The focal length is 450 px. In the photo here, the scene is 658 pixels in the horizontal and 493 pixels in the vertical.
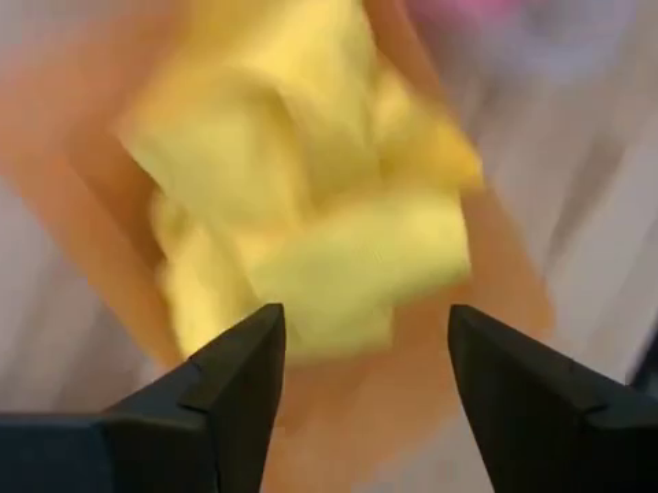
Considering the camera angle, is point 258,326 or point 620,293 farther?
point 620,293

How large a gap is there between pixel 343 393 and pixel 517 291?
15.0 cm

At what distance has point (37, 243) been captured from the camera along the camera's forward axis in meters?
0.246

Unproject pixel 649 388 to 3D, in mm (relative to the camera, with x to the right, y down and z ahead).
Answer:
(277, 123, 377)

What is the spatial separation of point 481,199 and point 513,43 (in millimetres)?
104

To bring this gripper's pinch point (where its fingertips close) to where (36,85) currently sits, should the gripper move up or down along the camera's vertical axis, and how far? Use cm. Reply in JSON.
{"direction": "up", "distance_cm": 10.5}

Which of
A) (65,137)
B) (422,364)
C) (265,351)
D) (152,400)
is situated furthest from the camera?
(422,364)

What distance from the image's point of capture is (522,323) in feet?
1.100

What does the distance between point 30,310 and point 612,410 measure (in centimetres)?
28.2

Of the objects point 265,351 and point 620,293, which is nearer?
point 265,351

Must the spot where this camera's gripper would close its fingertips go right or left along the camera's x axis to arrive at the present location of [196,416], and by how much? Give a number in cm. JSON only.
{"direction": "left", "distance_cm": 2.8}

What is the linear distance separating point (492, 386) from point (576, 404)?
2.2 cm

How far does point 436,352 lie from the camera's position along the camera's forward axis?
1.000ft

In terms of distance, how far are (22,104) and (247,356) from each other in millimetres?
237

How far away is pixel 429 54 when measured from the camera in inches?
10.97

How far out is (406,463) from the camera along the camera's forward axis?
32.4 cm

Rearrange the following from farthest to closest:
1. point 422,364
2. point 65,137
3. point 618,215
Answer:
point 618,215 → point 422,364 → point 65,137

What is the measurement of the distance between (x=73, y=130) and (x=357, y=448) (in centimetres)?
25.7

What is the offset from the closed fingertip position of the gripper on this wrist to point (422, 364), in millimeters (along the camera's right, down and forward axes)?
(53, 61, 193)

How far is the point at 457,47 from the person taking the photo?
0.283 metres

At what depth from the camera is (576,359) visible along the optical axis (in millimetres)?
354

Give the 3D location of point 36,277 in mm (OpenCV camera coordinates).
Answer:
(-164, 17, 248)

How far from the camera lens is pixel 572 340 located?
350 mm

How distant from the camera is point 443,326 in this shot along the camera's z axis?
306 millimetres

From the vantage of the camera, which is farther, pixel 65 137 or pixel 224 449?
pixel 65 137

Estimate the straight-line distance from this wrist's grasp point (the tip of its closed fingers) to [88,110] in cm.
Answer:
21.5

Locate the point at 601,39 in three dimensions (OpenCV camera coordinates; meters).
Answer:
(0.191, -0.146, 0.308)
